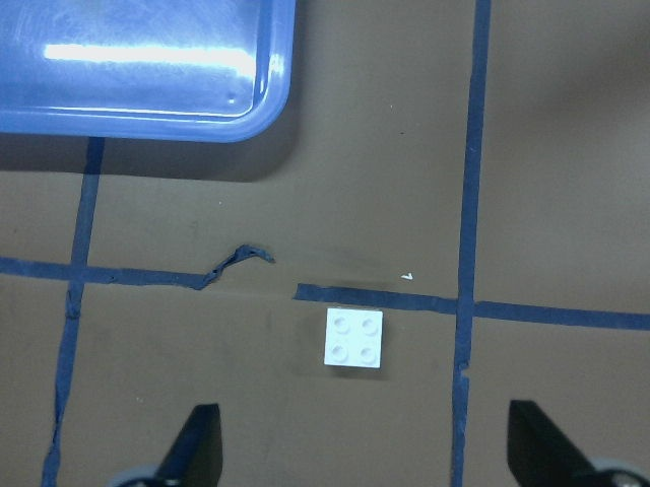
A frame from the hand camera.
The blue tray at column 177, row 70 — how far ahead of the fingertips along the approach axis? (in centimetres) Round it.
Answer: Roughly 16 centimetres ahead of the tips.
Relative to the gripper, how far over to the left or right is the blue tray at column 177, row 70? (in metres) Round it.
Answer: Roughly 0.11 metres to the left for the blue tray at column 177, row 70.
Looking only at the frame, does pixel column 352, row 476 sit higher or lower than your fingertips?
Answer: Pixel column 352, row 476 is lower in the frame.
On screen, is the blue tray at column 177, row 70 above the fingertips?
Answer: Yes.
